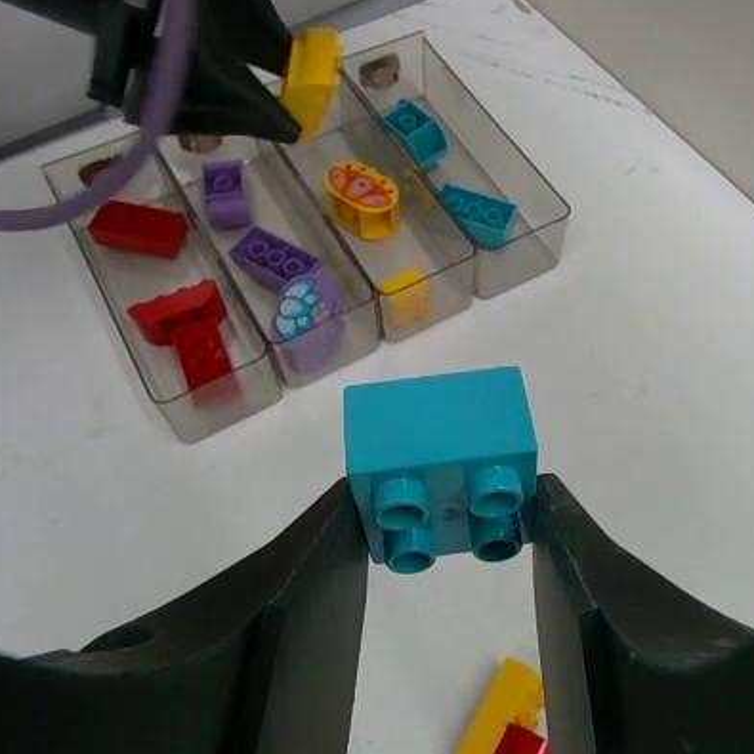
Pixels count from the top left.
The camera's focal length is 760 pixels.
[request] With respect to the teal brick at (439, 447), where is the yellow brick at (516, 695) in depth from the camera: farther or closer?
[reply] Farther
[request] Which direction, right or left, gets the teal brick at (439, 447) over to the red lego at (134, 228)?
[reply] Left
[request] Going by the image alone, is the red lego at (134, 228) on the right or the left of the yellow brick at (516, 695)?
[reply] Left
[request] From what you can see on screen, is the red lego at (134, 228) up or down from the teal brick at (439, 447)?
[reply] Up
[request] So to get the red lego at (134, 228) to the teal brick at (439, 447), are we moving it closer to the camera or farther from the camera?
[reply] Closer
